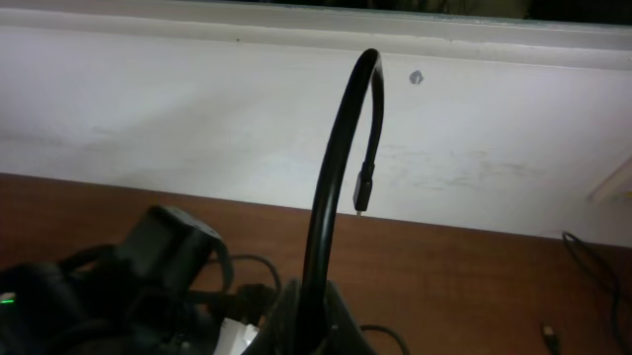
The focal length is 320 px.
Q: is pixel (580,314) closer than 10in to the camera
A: No.
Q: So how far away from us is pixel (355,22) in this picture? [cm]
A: Depth: 41.1cm.
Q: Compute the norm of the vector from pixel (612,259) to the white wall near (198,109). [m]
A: ~0.819m
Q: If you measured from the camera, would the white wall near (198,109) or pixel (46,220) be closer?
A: The white wall near (198,109), by the look of it.
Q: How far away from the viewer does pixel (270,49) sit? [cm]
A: I'd estimate 41.8cm.
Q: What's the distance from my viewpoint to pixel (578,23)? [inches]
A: Close to 15.7in.
